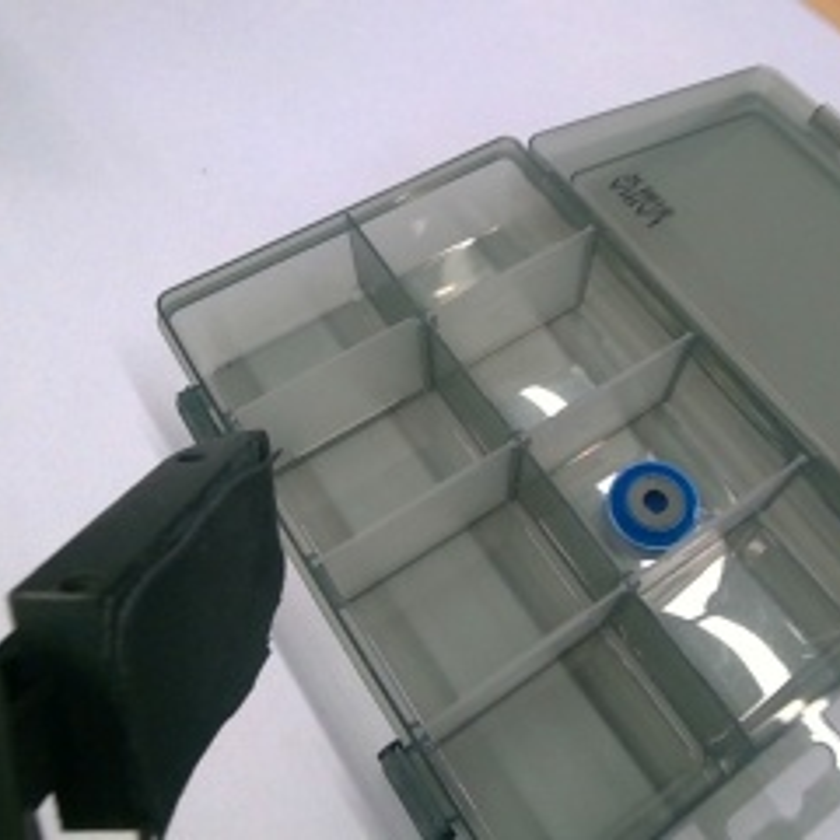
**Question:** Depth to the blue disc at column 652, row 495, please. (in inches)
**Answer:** 9.5 in from the camera.

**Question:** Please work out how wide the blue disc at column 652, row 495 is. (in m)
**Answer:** I'd put it at 0.029 m.

